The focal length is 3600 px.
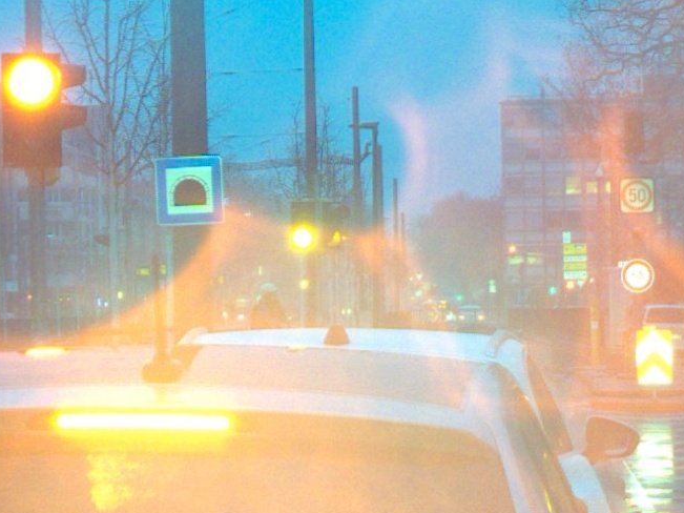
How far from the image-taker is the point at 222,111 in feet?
105

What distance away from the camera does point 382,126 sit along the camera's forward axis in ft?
105

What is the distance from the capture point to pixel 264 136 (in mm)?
31905

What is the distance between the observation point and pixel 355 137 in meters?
31.9

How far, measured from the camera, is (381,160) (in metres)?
32.0
